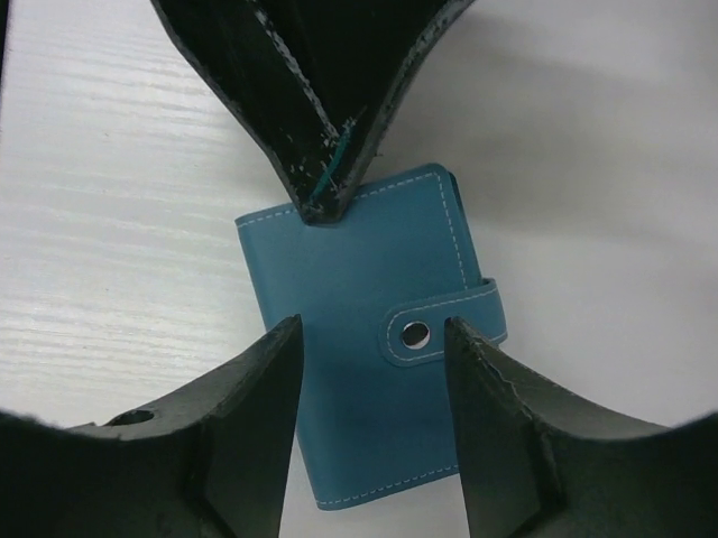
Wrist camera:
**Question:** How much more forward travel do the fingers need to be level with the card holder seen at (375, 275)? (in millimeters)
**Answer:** 18mm

